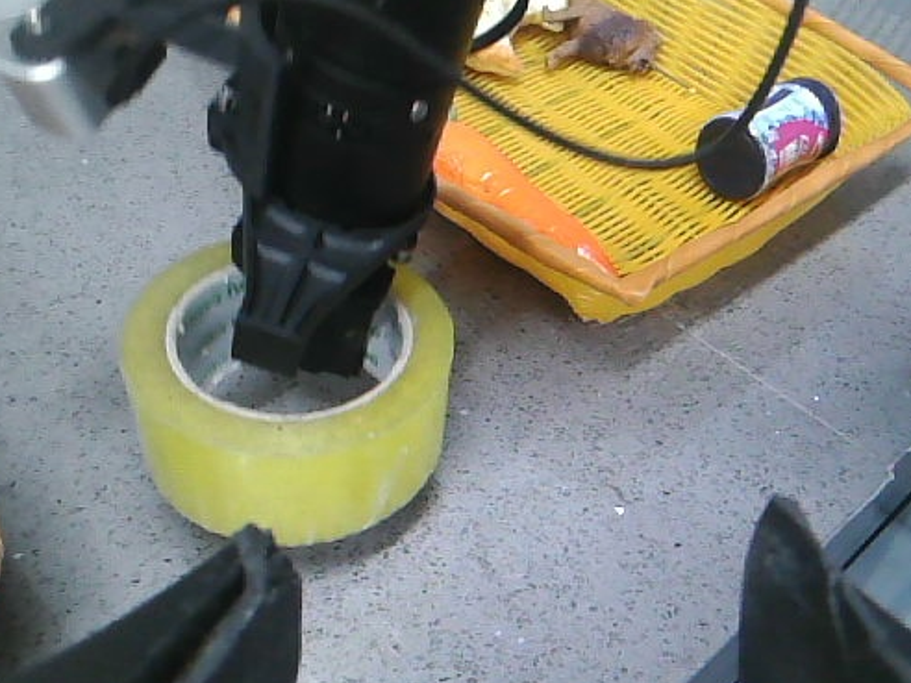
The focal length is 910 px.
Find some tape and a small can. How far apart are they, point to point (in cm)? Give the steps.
Tape: at (306, 459), depth ≈ 29.4 cm
Small can: at (795, 126), depth ≈ 50.1 cm
Offset in the image plane ≈ 27.4 cm
Depth offset = 50.1 − 29.4 = 20.7 cm
Total distance = √(offset in the image plane² + depth offset²) = √(27.4² + 20.7²) = 34.3 cm
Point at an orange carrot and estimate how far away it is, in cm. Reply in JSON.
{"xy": [471, 161], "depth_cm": 46.8}
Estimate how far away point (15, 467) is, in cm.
36.9
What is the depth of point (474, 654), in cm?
32.5
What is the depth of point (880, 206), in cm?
54.1
